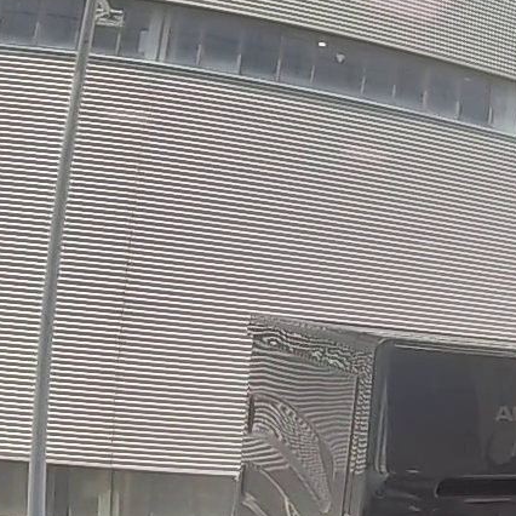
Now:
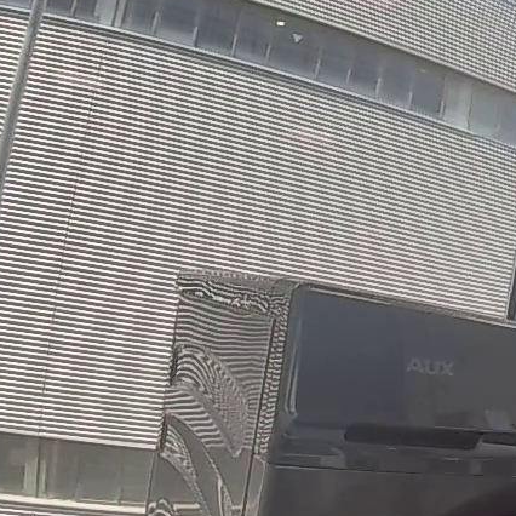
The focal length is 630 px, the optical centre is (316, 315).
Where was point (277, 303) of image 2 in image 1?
[360, 361]
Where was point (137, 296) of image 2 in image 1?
[205, 326]
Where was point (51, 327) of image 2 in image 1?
[120, 368]
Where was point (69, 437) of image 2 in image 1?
[143, 468]
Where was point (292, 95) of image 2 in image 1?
[346, 118]
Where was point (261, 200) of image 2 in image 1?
[322, 227]
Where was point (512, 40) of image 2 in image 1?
out of view
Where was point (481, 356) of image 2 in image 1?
out of view
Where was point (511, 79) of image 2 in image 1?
out of view
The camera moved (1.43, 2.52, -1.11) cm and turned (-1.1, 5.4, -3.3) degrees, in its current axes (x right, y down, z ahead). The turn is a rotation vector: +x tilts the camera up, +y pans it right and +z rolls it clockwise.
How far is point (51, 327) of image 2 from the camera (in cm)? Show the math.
In image 1: (120, 368)
Lens distortion: too large to triangulate
Depth by eye: about 91.5 cm
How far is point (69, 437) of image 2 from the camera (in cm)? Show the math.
In image 1: (143, 468)
Lens distortion: too large to triangulate
Depth by eye: about 93.8 cm
